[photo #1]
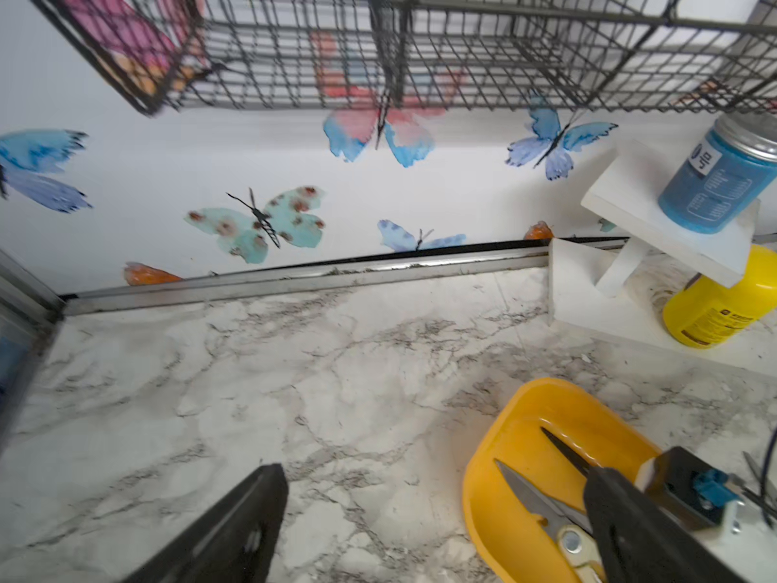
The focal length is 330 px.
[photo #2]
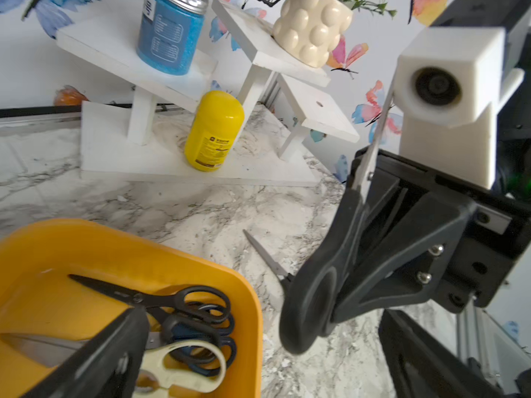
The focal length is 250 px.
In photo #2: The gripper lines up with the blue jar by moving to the left.
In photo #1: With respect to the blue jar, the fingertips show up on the left side of the frame.
